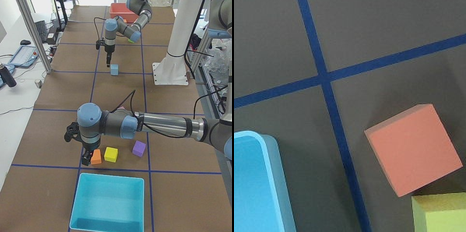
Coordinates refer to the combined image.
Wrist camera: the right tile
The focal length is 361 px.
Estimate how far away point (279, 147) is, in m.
0.377
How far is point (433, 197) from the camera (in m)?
0.355
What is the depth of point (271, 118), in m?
0.379
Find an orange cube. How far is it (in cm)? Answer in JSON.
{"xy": [412, 149], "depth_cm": 31.3}
